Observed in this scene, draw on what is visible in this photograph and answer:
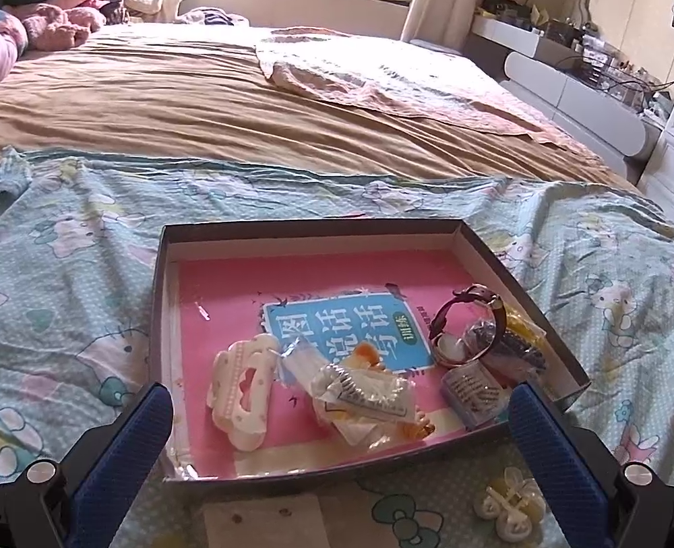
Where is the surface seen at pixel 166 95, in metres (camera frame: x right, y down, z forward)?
(-0.321, -0.337, 0.687)

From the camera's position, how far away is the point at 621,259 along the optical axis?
0.49 meters

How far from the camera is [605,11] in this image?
164.8cm

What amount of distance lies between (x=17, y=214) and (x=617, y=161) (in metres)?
1.87

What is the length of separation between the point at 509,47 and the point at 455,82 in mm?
1366

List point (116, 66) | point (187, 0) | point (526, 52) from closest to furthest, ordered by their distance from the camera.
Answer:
point (116, 66) < point (526, 52) < point (187, 0)

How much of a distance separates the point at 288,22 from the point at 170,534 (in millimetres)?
2852

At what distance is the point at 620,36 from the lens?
158.7 cm

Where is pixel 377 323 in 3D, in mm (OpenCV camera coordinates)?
(33, 40, 330)

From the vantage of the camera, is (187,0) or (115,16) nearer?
(115,16)

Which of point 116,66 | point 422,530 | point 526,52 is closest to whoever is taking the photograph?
point 422,530

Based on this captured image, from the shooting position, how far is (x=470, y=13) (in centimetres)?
233.7

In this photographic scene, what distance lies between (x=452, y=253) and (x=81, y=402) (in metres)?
0.37

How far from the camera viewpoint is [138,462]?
0.08m

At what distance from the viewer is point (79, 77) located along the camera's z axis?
0.75 m

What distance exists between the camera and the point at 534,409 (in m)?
0.09

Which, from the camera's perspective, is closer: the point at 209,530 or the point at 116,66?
the point at 209,530

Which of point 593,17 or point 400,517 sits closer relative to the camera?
point 400,517

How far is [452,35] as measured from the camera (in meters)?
2.44

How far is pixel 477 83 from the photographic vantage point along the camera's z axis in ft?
4.01

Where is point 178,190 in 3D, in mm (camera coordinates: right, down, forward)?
(-179, -94, 439)

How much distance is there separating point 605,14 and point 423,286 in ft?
8.00

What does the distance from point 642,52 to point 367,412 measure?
2.31 metres
